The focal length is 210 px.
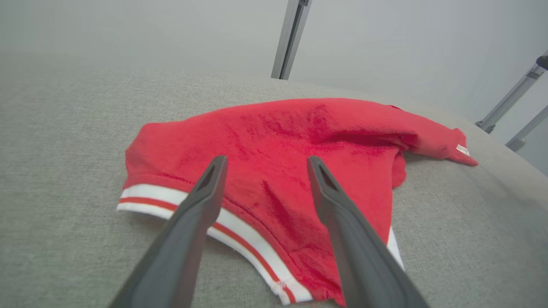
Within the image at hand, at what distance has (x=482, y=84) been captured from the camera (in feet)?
2.783

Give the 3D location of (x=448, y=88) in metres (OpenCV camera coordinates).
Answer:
(0.725, -0.247, 0.844)

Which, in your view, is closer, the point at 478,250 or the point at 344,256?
the point at 344,256

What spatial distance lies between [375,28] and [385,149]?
629mm

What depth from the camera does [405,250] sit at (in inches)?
6.87

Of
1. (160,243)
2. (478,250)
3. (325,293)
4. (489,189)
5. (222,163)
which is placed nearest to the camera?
(160,243)

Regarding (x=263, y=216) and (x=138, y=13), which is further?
(x=138, y=13)

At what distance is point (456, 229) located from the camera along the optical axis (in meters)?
0.203

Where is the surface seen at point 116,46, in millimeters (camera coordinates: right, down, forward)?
(-446, -288, 577)

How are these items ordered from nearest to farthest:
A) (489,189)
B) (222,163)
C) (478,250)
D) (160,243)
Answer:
1. (160,243)
2. (222,163)
3. (478,250)
4. (489,189)

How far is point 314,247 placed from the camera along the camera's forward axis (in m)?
0.140

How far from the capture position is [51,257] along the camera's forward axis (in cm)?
11.6

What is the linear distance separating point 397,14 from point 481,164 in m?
0.557

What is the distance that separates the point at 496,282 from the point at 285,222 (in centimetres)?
20.5

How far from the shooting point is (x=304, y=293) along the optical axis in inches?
4.90

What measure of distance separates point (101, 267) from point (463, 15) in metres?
1.054

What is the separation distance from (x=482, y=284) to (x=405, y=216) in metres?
0.079

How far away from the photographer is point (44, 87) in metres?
0.230

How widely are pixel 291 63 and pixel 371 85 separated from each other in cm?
33.1

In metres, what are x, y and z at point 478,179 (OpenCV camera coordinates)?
(0.285, 0.045, 0.280)

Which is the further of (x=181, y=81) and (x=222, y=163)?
(x=181, y=81)

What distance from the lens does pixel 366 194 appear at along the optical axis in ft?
0.576

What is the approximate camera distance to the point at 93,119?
0.204 metres
